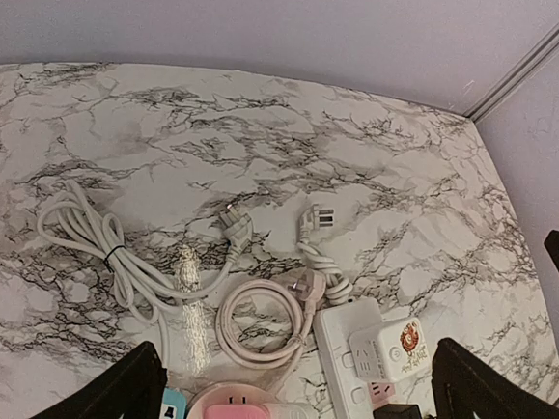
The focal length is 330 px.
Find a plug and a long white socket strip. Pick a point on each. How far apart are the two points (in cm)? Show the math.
Plug: at (239, 228), depth ≈ 34.3 cm
Long white socket strip: at (336, 322), depth ≈ 32.9 cm
Difference in the image plane ≈ 14.5 cm
Depth difference = 34.3 - 32.9 = 1.4 cm
Straight-line distance = √(difference in the image plane² + depth difference²) = √(14.5² + 1.4²) = 14.6 cm
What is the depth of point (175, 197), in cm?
36.1
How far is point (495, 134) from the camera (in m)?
0.71
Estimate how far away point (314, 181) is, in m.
0.45
